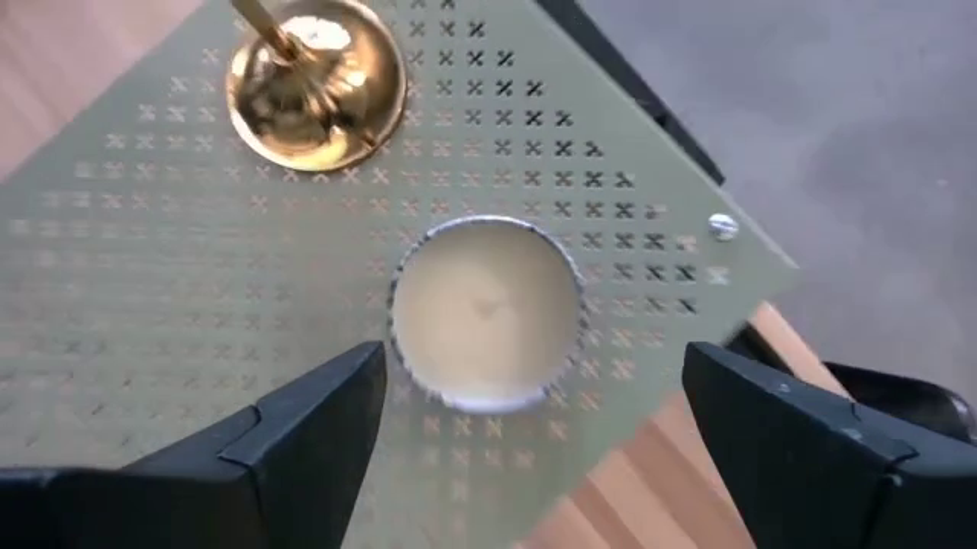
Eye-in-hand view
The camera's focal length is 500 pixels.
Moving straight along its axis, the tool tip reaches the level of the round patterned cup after 5 cm.
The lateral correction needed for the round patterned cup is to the left.
